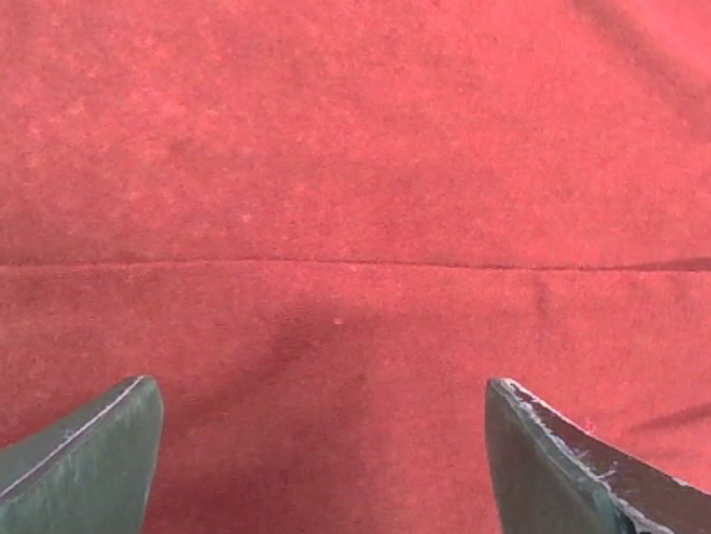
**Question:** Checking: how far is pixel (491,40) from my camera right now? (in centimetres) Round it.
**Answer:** Depth: 23 centimetres.

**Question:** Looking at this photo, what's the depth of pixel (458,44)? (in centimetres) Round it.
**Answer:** 22 centimetres from the camera.

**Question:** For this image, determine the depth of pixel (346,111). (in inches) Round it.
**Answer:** About 8 inches.

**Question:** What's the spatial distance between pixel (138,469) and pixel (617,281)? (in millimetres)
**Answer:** Around 165 millimetres, point to point.

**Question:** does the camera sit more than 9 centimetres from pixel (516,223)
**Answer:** yes

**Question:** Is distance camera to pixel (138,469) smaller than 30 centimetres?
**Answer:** yes

